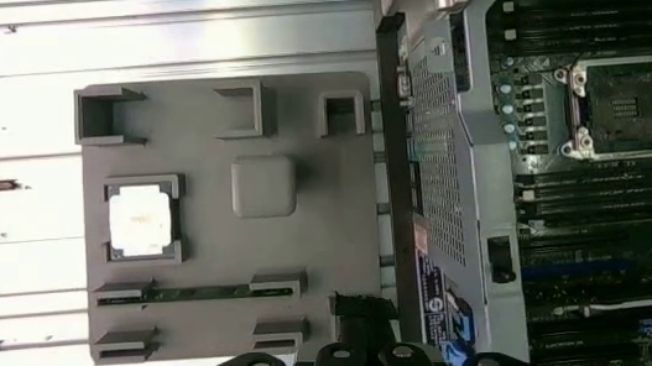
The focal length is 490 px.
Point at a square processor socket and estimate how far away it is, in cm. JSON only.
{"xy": [620, 99], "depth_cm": 36.2}
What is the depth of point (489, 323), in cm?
20.6
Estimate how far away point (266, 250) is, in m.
0.366
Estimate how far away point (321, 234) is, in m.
0.368
